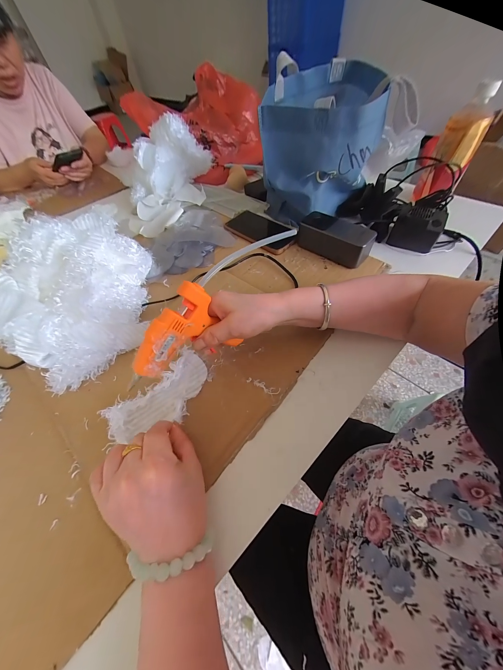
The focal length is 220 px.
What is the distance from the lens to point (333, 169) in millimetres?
393

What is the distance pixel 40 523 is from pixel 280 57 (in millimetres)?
730

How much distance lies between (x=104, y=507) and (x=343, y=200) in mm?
619

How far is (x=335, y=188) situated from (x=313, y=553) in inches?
24.03

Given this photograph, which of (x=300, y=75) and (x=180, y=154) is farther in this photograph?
(x=180, y=154)

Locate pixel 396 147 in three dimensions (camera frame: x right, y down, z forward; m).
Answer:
(0.351, -0.456, 0.546)

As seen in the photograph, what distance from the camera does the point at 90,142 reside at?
3.085 ft

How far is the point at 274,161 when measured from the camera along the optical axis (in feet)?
1.378

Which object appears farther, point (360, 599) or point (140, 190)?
point (140, 190)

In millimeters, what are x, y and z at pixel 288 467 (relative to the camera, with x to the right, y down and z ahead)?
(73, 262, 443)

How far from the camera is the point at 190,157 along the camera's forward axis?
582 mm

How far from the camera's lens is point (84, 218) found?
0.393m

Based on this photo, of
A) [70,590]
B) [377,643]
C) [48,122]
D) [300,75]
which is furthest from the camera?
[48,122]

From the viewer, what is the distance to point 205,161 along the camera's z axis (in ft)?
2.014

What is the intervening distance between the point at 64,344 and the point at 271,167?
1.522 feet

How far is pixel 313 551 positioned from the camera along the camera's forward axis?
0.956ft

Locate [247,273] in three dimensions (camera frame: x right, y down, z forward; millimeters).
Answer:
(-8, -117, 426)

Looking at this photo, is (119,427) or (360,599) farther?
(119,427)

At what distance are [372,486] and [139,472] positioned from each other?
0.219 meters

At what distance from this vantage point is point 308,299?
274 mm

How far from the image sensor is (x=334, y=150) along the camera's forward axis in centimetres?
36.7

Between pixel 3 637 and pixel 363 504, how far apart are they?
337 millimetres

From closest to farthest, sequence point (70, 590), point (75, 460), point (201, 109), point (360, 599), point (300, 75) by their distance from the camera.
point (360, 599)
point (70, 590)
point (75, 460)
point (300, 75)
point (201, 109)
